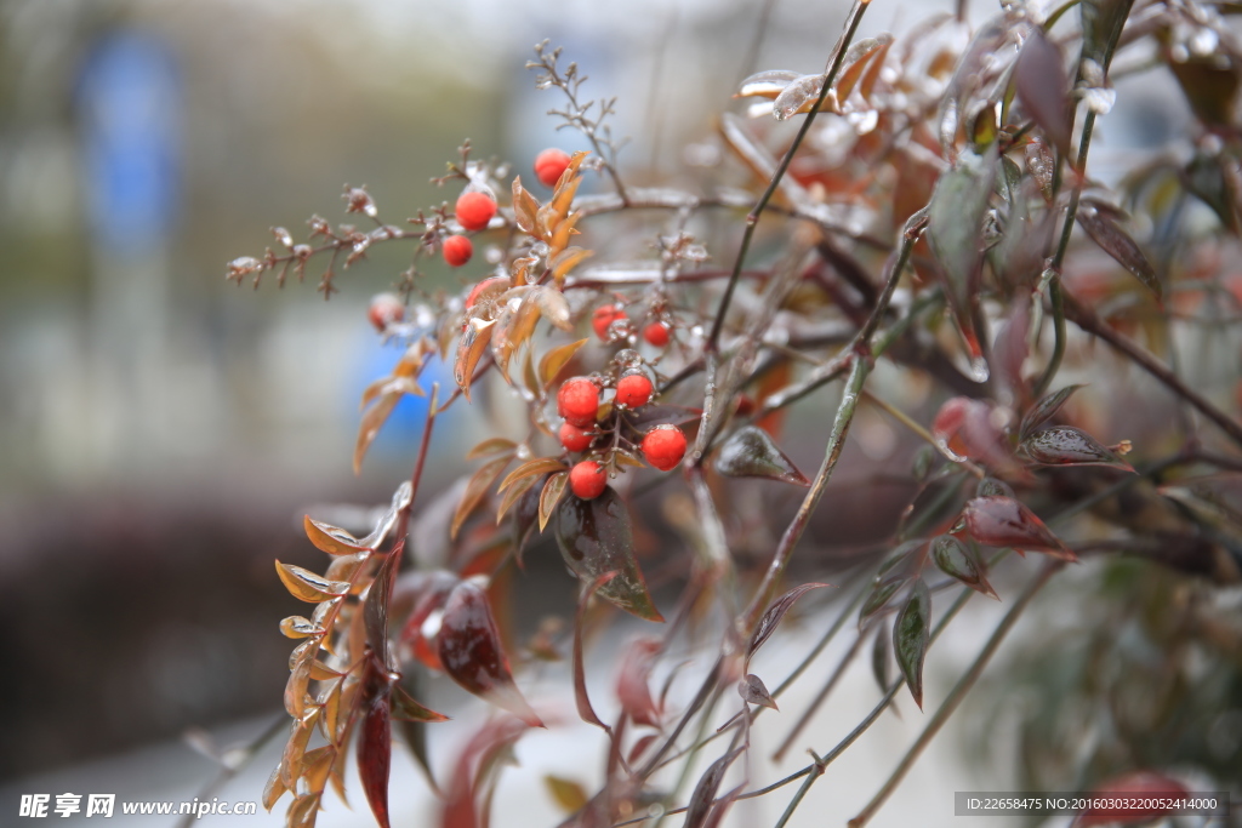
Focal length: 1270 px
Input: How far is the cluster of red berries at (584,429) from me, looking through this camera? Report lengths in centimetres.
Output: 28.6 centimetres
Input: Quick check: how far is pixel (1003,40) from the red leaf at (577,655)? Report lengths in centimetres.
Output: 15.6 centimetres
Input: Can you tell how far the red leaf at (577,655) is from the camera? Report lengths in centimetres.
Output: 27.6 centimetres
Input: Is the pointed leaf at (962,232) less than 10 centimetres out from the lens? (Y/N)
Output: N
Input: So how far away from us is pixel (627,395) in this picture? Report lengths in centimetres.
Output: 28.1 centimetres
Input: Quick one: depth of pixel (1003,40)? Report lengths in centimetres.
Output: 25.4 centimetres
